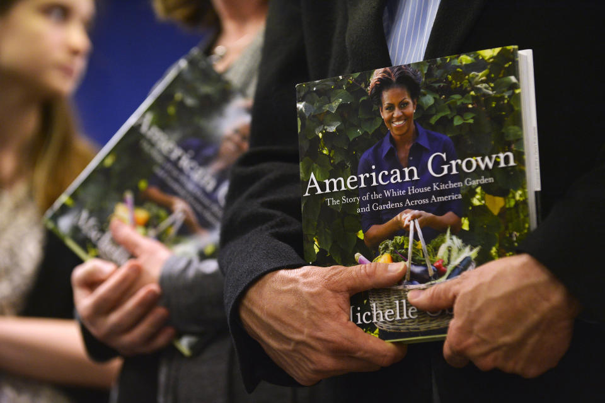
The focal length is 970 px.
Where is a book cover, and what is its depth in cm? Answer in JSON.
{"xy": [417, 175], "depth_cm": 88.1}
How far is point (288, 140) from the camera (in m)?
1.107
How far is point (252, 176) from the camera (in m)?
1.082
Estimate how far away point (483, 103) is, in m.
0.870
